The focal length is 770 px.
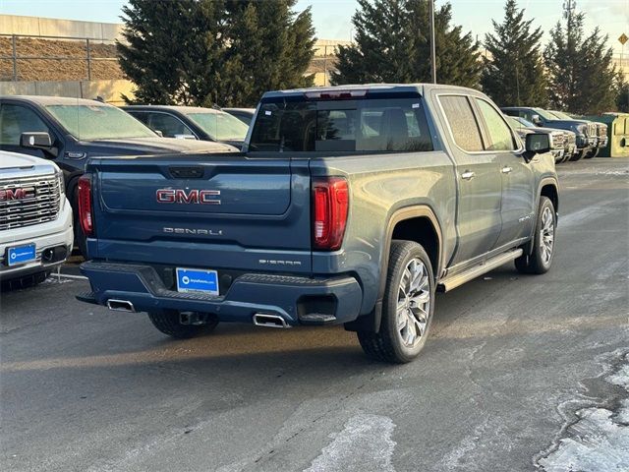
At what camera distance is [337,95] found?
6.12 meters

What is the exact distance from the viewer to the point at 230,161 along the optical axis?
4570mm

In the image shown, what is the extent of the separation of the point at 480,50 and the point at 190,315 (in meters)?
46.0

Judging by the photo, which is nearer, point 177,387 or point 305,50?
point 177,387

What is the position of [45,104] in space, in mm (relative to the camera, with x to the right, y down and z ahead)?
(-3331, -1626, 9492)

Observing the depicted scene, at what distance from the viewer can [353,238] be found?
14.6 ft

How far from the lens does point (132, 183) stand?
4.89 m

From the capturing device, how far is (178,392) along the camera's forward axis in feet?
15.7

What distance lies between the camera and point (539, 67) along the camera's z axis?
4269cm

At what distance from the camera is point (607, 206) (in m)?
13.7

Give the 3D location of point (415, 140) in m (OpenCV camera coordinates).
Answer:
(0.79, -0.75, 5.99)

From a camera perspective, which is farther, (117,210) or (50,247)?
(50,247)

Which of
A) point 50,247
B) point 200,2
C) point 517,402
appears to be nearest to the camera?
point 517,402

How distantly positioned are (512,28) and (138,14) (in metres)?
24.9

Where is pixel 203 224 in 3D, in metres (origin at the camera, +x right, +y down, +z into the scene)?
(-0.67, -0.07, 4.68)

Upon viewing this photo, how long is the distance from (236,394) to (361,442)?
104 cm

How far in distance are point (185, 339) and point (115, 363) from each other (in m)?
0.67

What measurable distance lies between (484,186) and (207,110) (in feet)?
27.9

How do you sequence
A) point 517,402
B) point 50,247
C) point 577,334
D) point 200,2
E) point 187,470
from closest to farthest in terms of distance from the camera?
point 187,470, point 517,402, point 577,334, point 50,247, point 200,2

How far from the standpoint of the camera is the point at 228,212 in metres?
4.56

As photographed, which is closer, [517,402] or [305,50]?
[517,402]

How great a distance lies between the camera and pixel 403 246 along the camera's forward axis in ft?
16.5

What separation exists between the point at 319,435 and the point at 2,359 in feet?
9.07
